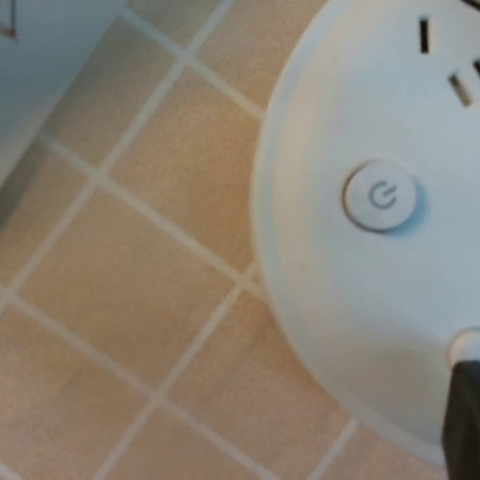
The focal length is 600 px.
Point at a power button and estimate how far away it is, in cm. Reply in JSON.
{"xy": [380, 194], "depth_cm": 13.0}
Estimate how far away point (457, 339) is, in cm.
13.5
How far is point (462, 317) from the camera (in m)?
0.135
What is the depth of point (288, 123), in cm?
13.4
